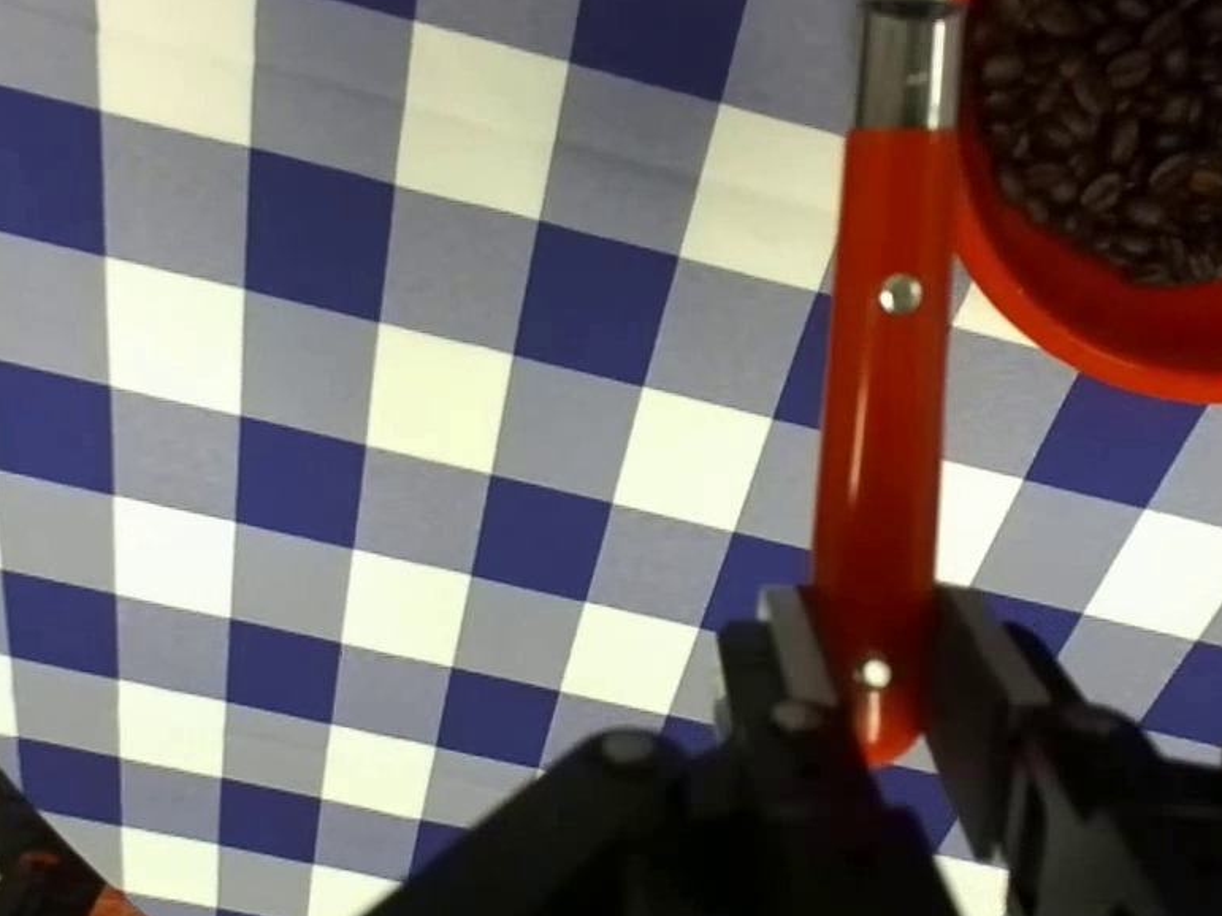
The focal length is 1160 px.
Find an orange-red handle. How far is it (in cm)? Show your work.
Location: (896, 246)
Endpoints: (821, 442), (939, 449)
Span in pixels = sqrt((939 - 821)^2 + (449 - 442)^2) = 118 px
Real span ≈ 1.6 cm
Depth = focal length * real span / span in pixels = 1160 * 1.6 / 118 = 15.7 cm
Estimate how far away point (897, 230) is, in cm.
14.8
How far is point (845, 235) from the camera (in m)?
0.153
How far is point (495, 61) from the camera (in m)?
0.305
